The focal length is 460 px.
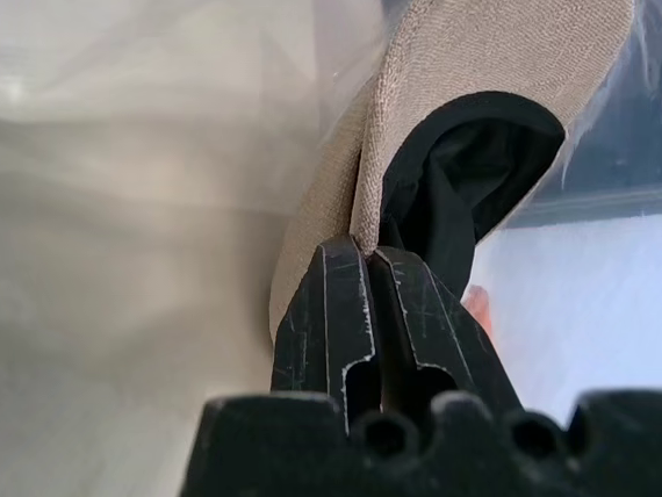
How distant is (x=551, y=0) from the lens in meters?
0.131

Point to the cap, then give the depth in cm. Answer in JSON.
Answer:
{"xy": [484, 110], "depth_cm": 16.0}

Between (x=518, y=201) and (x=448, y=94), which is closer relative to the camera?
(x=448, y=94)

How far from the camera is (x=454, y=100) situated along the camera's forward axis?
149 millimetres

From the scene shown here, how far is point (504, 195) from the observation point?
7.81 inches

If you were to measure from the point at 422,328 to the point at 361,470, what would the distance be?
0.078 ft

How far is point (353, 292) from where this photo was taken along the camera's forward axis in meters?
0.075

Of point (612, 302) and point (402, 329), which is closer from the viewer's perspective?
point (402, 329)

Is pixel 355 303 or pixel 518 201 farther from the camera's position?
pixel 518 201

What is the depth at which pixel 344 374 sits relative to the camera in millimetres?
62

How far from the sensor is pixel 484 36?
134 mm

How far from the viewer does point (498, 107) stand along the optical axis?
16.1 cm

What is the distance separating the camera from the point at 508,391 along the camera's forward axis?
0.206ft

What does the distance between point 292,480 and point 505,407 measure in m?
0.031

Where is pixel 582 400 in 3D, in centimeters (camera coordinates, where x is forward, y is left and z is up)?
(6.2, -3.4, -2.0)

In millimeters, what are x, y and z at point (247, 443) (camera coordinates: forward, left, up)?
(54, 10, -23)

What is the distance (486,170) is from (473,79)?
0.050 meters

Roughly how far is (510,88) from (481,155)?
0.103 feet
